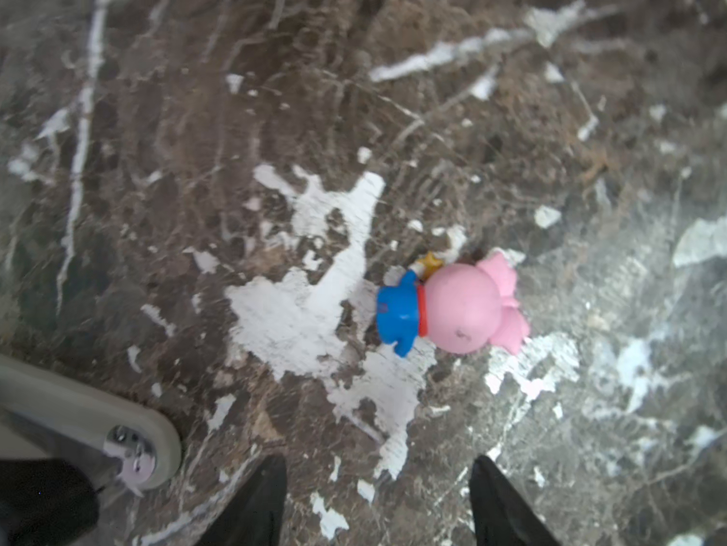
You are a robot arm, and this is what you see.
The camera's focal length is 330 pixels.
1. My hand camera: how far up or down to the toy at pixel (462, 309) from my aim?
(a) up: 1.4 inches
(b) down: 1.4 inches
(a)
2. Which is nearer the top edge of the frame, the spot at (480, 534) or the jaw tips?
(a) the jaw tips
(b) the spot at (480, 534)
(a)
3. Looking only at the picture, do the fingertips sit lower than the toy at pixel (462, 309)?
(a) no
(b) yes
(b)
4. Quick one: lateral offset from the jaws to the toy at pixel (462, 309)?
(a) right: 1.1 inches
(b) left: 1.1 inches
(a)
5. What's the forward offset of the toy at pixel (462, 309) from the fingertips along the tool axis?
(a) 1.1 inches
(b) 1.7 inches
(a)
